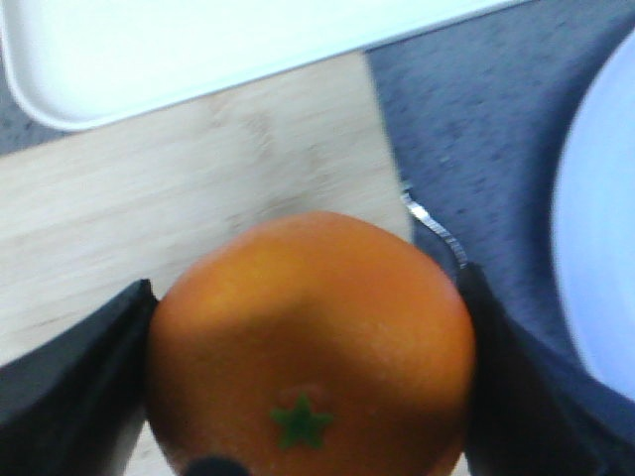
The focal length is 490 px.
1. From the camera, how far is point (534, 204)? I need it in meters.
0.216
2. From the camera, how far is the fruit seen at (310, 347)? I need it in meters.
0.083
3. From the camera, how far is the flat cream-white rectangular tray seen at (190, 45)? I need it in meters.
0.227
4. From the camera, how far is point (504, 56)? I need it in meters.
0.226
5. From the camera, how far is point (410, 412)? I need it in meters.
0.083
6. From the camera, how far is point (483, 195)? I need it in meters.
0.217
